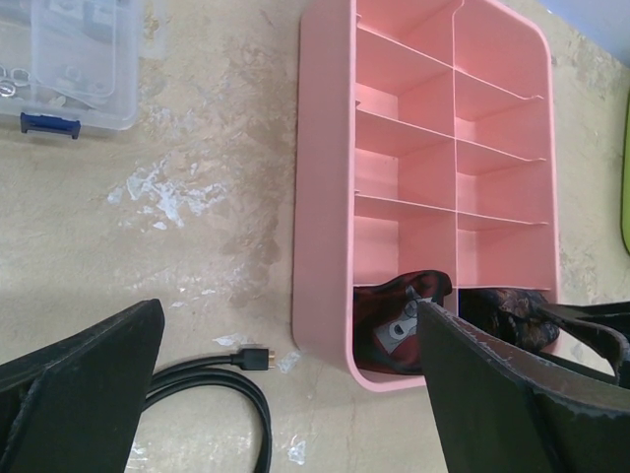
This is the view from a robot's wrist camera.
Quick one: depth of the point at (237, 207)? The camera is separated from the point at (237, 207) by 30.9 centimetres.
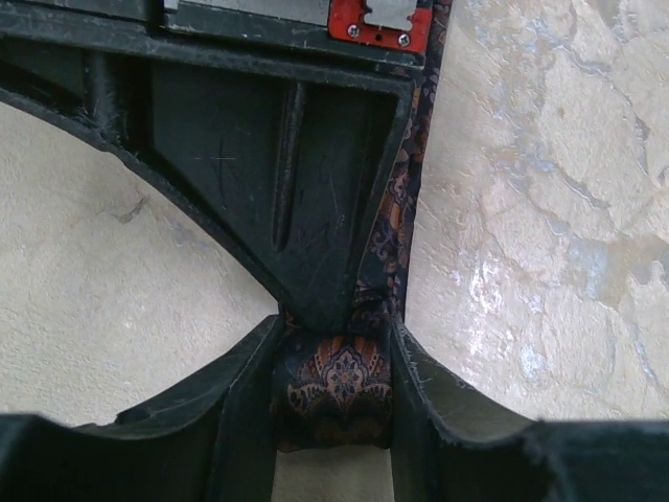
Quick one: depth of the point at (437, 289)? The camera is separated from the point at (437, 289) by 16.3 centimetres.
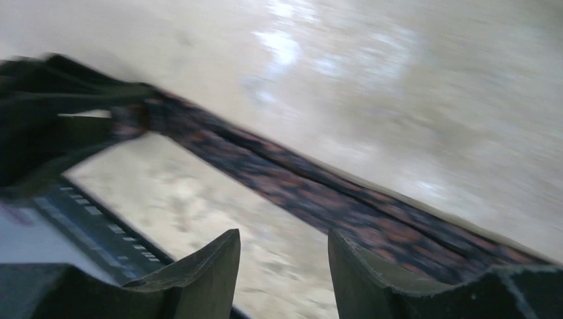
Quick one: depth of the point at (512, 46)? The camera is separated from the point at (512, 46) by 14.7 centimetres.
